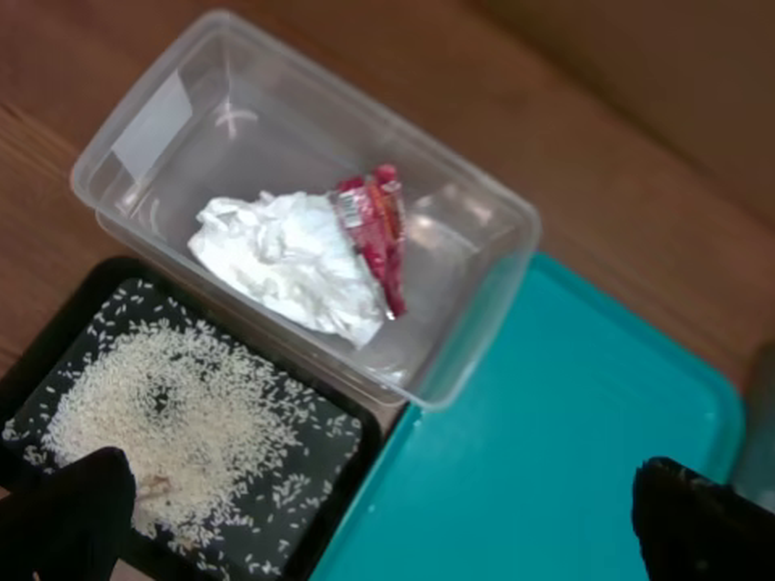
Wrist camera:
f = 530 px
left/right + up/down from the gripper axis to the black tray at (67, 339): left by 26.3 centimetres, down by 15.1 centimetres
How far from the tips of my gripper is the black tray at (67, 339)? 42.4 centimetres
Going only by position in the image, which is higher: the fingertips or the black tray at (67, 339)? the black tray at (67, 339)
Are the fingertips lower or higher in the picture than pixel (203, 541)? higher
